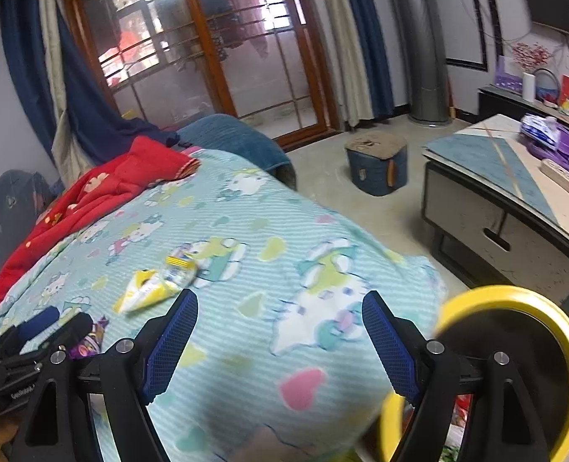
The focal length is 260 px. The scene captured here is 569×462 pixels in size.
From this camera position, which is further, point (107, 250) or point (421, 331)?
point (107, 250)

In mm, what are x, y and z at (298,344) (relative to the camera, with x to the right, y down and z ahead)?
(12, 90, 189)

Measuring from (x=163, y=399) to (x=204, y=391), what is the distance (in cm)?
4.2

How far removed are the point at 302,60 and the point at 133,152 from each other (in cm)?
176.1

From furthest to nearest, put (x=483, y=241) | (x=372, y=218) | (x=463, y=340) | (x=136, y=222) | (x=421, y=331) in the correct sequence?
(x=372, y=218), (x=483, y=241), (x=136, y=222), (x=463, y=340), (x=421, y=331)

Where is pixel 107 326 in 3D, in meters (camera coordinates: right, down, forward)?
(-0.220, 0.120, 0.248)

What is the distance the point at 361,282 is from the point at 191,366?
0.170m

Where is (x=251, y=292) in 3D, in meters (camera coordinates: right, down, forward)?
(-0.033, 0.062, 0.252)

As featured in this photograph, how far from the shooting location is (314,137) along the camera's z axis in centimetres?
204.6

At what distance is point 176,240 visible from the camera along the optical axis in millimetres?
357

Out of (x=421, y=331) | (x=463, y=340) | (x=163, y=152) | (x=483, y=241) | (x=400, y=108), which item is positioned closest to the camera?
(x=421, y=331)

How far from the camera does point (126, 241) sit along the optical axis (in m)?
0.398

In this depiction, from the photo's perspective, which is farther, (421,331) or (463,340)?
(463,340)

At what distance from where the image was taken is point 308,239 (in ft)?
0.949

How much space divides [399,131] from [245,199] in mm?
1871

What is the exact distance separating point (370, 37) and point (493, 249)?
1749mm

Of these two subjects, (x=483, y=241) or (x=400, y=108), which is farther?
(x=400, y=108)

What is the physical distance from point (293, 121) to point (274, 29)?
0.808 meters

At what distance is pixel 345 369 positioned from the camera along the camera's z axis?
0.165 m

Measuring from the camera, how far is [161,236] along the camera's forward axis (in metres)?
0.377

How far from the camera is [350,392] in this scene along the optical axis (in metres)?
0.153

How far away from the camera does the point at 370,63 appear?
158.3cm

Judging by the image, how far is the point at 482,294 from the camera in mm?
226
